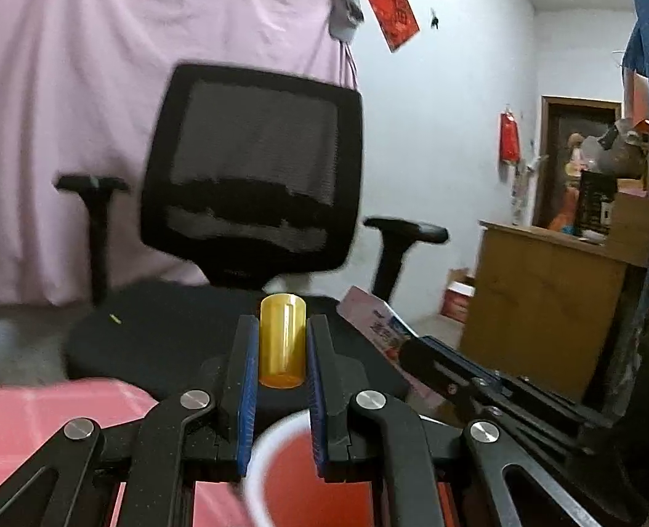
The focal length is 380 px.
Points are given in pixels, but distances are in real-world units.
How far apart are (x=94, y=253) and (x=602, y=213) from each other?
5.403ft

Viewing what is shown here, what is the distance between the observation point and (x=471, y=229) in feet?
8.34

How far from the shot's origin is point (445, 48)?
1870 mm

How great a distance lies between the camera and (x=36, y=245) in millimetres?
709

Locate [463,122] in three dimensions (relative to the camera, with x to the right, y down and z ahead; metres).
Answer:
(0.899, -0.863, 2.157)

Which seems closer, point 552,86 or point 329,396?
point 329,396

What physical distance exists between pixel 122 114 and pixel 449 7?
2034 millimetres

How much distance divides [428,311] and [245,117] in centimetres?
189.7

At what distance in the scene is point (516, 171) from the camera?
306.1 centimetres

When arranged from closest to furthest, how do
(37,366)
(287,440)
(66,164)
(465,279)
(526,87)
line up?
(287,440) < (66,164) < (37,366) < (465,279) < (526,87)

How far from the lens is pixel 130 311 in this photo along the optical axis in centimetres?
54.1

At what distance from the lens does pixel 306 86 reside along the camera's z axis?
0.81m

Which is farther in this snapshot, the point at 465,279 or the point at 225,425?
the point at 465,279

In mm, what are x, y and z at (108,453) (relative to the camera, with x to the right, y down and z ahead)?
(-44, 42, 63)

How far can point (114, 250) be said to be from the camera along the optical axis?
887 mm

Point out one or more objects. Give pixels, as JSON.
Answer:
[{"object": "pink-and-white packet", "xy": [367, 314]}]

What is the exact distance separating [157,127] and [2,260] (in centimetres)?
52.4

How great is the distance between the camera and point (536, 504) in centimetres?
5.4
